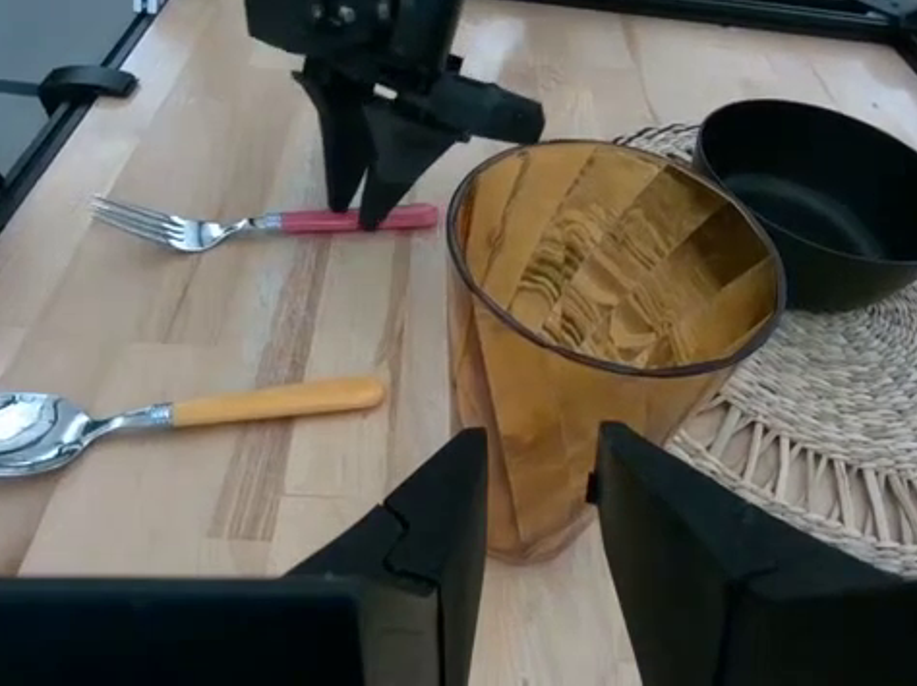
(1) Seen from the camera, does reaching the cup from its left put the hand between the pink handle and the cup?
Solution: yes
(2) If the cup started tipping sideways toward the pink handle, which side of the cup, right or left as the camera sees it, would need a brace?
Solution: left
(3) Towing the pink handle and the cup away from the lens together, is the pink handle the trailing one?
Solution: no
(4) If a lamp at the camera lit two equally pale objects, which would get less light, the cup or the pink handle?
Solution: the pink handle
